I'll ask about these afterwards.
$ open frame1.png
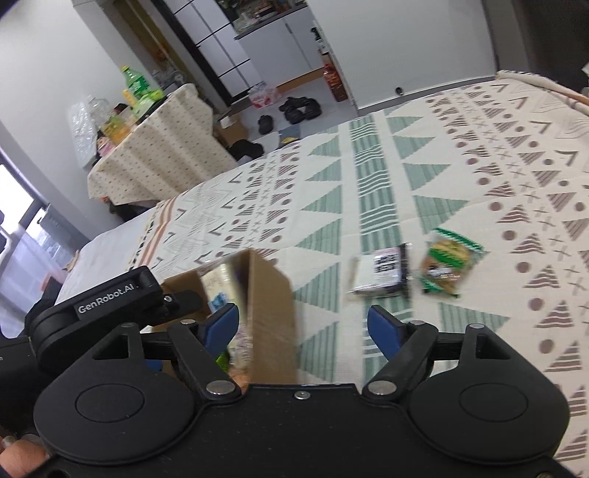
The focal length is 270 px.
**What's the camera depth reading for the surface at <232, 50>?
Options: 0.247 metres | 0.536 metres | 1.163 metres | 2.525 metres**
2.525 metres

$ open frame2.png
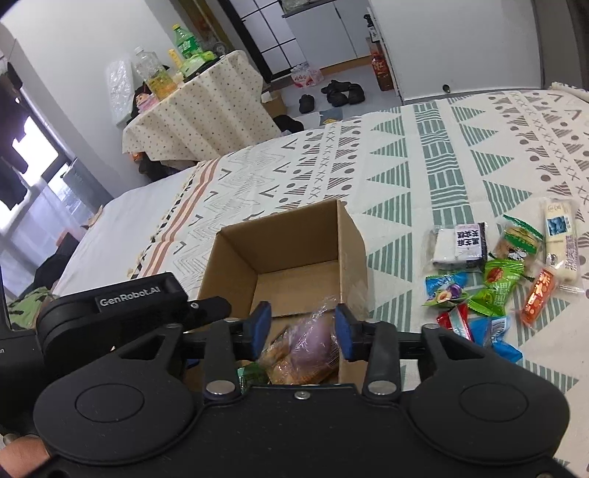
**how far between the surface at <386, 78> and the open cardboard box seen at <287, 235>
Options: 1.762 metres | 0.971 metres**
1.762 metres

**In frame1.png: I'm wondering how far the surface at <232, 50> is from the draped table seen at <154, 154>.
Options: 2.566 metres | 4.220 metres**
2.566 metres

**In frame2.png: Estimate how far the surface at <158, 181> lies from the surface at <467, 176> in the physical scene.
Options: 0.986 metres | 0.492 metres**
0.986 metres

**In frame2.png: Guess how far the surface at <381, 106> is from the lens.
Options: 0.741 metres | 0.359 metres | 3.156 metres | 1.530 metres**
1.530 metres

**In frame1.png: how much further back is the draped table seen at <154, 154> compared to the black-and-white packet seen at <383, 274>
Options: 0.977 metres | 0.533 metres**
0.533 metres

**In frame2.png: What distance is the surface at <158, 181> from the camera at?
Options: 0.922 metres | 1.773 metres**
0.922 metres

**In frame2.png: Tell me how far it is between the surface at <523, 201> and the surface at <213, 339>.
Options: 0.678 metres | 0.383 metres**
0.383 metres

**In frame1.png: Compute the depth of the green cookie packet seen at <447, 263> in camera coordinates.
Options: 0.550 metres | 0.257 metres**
0.257 metres

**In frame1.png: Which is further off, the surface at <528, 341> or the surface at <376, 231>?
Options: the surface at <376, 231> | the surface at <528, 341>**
the surface at <376, 231>

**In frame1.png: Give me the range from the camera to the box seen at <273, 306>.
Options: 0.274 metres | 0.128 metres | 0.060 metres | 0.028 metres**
0.274 metres

